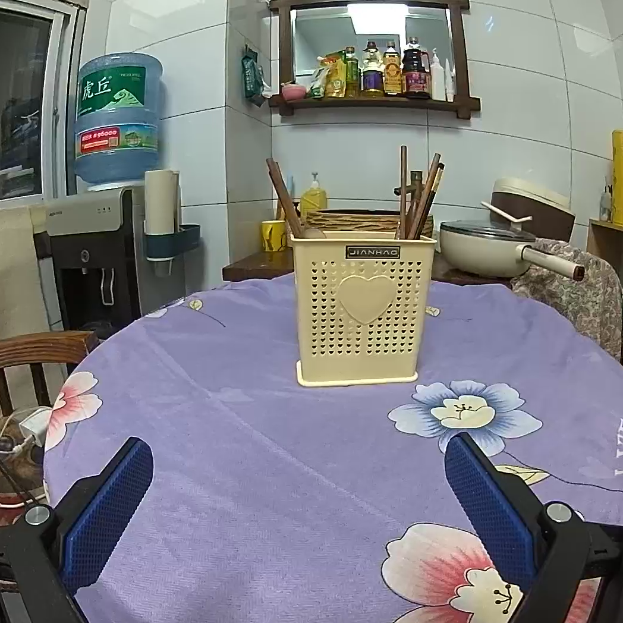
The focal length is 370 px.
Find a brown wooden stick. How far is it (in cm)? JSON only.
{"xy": [292, 216], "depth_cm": 37.1}
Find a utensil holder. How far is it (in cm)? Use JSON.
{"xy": [361, 283], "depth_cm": 34.3}
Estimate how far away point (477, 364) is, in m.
0.415
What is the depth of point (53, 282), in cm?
92.1
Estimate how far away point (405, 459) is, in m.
0.271
